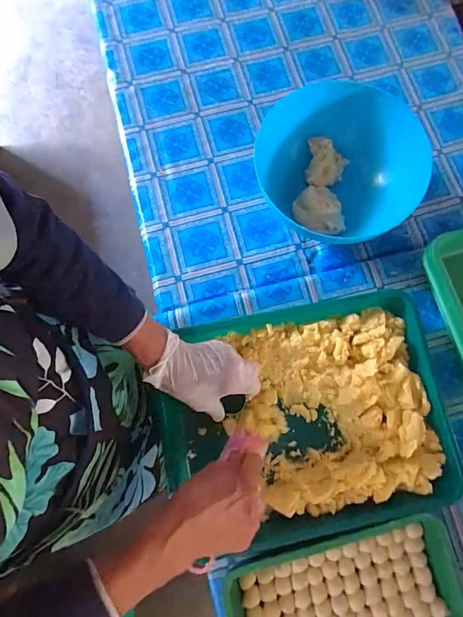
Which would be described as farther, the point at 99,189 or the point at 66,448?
the point at 99,189

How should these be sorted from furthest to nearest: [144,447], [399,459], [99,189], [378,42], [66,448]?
[99,189]
[378,42]
[144,447]
[399,459]
[66,448]

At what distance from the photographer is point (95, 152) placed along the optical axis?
1.308 meters

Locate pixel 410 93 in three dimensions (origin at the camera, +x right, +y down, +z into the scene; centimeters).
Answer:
(31.4, -37.8, 58.7)

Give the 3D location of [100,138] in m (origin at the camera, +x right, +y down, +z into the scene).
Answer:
(-0.470, -0.615, 1.292)

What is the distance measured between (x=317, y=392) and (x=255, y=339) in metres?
0.110

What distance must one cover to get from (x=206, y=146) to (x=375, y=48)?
36.0 cm

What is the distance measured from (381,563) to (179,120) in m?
0.719

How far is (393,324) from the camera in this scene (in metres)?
0.468

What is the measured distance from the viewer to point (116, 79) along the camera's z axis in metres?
0.643

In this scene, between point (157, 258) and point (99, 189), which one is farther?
point (99, 189)

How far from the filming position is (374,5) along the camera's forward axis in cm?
62.5

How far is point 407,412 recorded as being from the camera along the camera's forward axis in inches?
17.33

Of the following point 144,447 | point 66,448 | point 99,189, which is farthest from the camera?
point 99,189

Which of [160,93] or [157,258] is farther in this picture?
[160,93]

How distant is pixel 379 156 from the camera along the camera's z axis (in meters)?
0.517

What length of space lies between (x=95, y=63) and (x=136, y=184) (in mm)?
1139

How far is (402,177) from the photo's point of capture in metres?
0.487

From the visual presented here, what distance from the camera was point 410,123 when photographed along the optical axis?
48.1 cm

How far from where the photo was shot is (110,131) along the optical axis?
4.180 ft

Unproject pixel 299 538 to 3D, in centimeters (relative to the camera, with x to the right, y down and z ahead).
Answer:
(8.1, 26.8, 42.2)

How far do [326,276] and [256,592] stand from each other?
0.413 m

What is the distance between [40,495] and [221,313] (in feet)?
0.943
